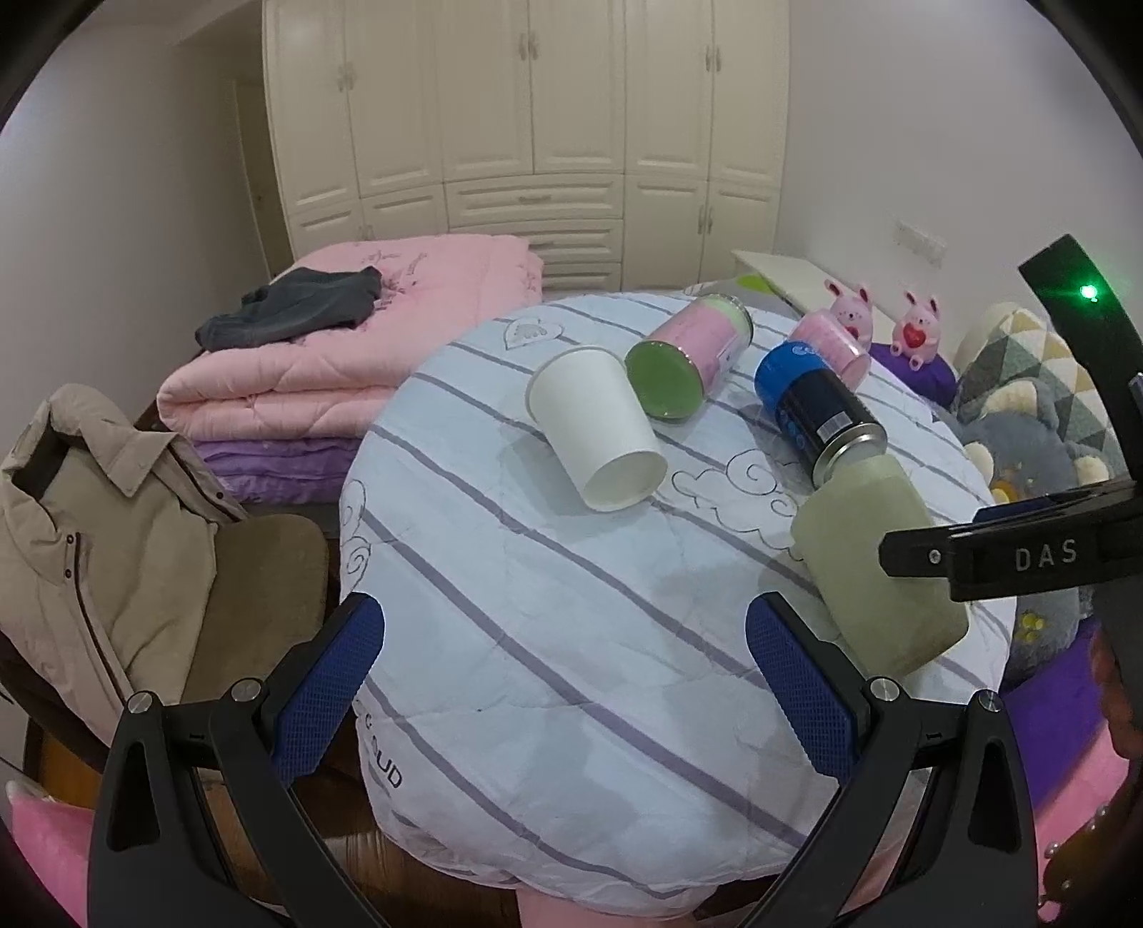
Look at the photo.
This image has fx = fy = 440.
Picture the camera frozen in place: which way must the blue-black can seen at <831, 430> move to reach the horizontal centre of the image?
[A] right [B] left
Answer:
B
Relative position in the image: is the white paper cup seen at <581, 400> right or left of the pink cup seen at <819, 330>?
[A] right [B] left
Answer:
B
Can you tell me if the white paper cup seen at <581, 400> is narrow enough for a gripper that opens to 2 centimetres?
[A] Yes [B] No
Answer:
B
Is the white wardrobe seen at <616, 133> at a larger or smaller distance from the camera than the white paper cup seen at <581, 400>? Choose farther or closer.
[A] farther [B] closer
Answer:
A
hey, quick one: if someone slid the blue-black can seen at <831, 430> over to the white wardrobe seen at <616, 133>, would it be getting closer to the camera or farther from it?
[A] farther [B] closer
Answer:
A
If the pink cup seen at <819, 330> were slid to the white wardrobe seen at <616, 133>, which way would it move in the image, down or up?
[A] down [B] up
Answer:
B
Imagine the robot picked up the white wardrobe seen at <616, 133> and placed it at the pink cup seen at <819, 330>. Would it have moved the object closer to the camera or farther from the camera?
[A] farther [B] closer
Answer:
B
